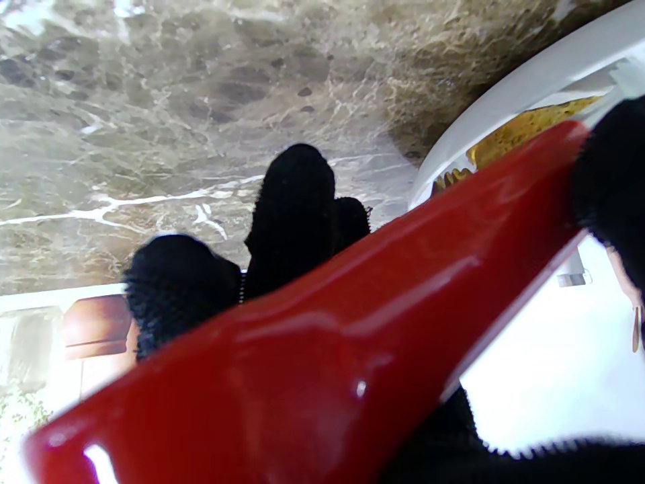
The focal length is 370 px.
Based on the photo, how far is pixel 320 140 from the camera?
201 mm

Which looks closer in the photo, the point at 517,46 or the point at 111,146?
the point at 517,46

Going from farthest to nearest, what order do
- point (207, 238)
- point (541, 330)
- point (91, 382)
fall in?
point (541, 330), point (91, 382), point (207, 238)

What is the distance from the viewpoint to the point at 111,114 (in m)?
0.167

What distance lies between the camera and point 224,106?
0.553ft

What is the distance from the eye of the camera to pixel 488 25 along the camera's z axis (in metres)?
0.139

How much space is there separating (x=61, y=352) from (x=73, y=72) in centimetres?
46.4

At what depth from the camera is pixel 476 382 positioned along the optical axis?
51.4 centimetres

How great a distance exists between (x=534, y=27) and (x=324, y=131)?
0.104 metres

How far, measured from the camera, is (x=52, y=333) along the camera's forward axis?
0.493m

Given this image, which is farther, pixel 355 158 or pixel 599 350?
pixel 599 350

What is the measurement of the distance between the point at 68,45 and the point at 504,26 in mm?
162

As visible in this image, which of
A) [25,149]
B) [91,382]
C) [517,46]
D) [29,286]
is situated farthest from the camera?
[91,382]

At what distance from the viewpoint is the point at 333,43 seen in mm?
141

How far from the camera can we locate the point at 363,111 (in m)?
0.181

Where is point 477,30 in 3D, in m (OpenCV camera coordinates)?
(0.062, -0.084, 0.141)

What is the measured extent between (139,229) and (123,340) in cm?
27.7

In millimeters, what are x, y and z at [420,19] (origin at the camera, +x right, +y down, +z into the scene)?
(37, -83, 135)

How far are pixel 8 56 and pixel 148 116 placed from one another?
0.049m

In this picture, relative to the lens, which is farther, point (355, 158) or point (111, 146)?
point (355, 158)

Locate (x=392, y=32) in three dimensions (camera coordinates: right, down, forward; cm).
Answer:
(2.7, -8.0, 13.9)

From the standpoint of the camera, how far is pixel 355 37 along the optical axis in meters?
0.139

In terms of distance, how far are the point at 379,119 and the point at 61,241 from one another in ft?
0.845
